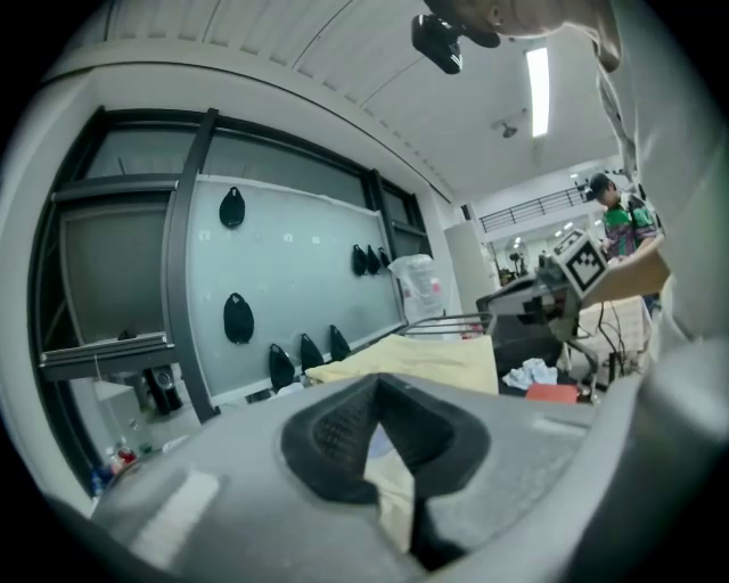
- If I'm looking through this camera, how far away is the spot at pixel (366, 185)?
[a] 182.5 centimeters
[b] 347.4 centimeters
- a
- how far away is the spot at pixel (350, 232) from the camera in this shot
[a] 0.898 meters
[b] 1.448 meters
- b
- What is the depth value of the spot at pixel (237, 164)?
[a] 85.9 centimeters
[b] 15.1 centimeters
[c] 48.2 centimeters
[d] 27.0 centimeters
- a
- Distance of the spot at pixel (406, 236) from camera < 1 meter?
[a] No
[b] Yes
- a
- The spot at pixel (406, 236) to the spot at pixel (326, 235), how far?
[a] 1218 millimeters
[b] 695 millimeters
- a
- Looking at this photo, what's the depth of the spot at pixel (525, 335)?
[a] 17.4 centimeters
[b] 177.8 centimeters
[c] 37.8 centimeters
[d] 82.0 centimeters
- d
